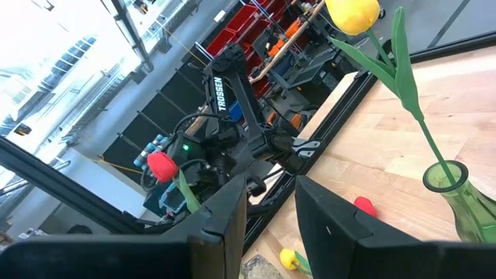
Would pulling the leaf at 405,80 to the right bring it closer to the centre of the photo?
no
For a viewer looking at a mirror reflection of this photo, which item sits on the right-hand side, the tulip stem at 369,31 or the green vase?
the tulip stem
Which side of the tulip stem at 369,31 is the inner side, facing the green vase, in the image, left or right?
right
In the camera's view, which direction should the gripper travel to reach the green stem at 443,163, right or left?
right
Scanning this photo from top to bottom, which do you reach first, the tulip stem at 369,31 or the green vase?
the tulip stem
